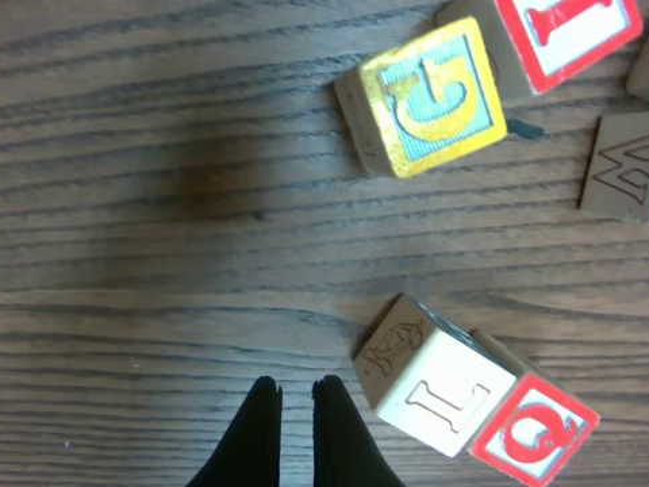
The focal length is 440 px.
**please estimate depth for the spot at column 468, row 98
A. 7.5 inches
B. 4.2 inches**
B

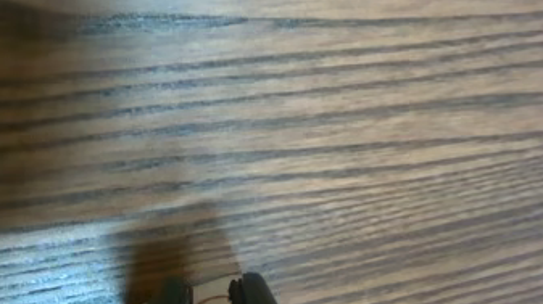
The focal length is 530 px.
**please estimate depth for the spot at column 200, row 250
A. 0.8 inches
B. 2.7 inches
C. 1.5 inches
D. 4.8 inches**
D

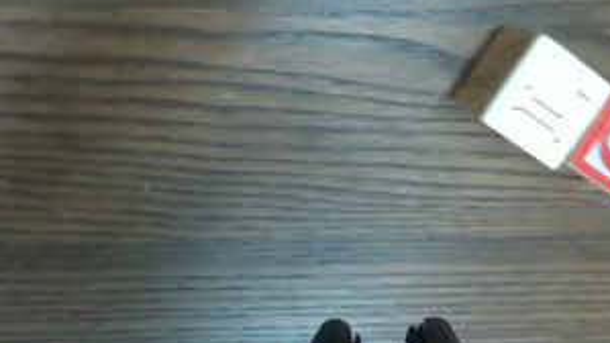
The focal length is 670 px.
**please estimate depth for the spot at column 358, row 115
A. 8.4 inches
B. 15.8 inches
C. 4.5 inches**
A

